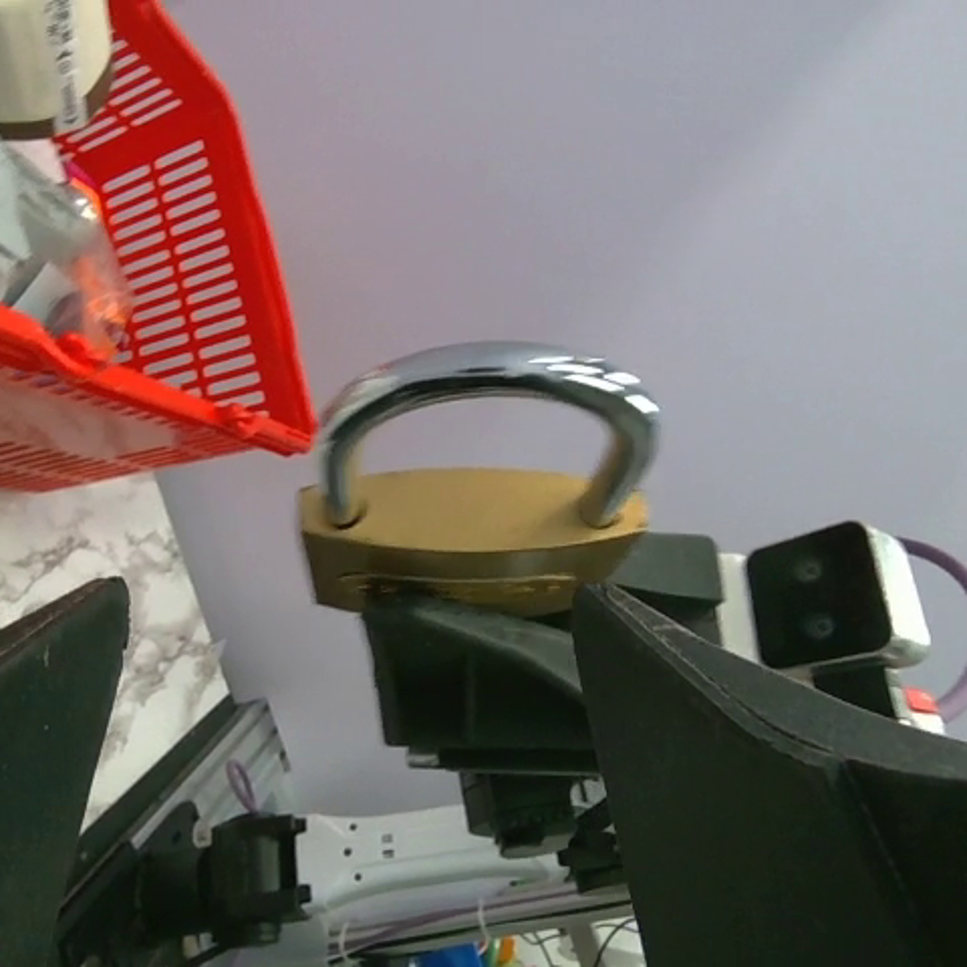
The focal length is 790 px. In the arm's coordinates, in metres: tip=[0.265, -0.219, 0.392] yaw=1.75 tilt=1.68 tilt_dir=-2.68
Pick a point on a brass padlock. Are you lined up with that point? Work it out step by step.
Brass padlock: pixel (506, 542)
Spot straight below the gripper: (346, 592)
Gap right in the image: about 0.002 m
Gap up in the image: about 0.002 m
Image right, in the arm's axes = (cos(yaw), sin(yaw)) = (cos(1.75), sin(1.75)) = (-0.178, 0.984)
Image up, in the arm's axes = (-sin(yaw), cos(yaw)) = (-0.984, -0.178)
Move = gap right * image right + gap up * image up = 0.002 * (-0.178, 0.984) + 0.002 * (-0.984, -0.178) = (-0.002, 0.002) m
Goal = tip + move = (0.265, -0.219) + (-0.002, 0.002) = (0.263, -0.217) m
Length of the move = sqrt((-0.002)^2 + 0.002^2) = 0.003 m
Lined up (within 0.02 m)? 0.003 < 0.02, so yes
